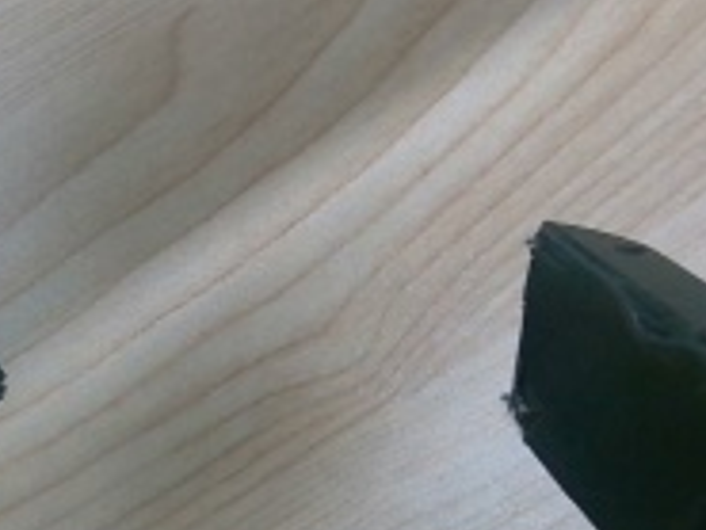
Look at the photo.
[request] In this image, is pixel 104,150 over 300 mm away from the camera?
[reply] No.
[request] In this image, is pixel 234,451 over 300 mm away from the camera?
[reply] No.
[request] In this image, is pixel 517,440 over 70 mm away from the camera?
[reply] Yes.
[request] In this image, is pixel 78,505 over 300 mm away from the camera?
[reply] No.
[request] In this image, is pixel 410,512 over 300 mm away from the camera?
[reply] No.
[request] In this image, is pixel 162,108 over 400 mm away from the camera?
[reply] No.
